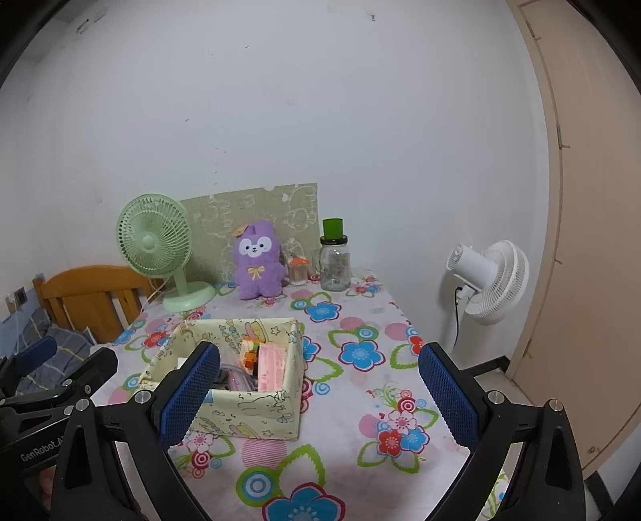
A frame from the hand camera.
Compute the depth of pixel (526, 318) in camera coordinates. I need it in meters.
approx. 0.99 meters

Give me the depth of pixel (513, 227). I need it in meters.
approx. 0.80 meters

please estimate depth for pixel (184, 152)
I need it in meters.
approx. 0.62 meters

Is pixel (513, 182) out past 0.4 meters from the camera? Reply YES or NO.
YES

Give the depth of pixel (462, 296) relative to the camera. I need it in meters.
approx. 0.71 meters

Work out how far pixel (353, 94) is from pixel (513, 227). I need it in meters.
approx. 0.83 meters

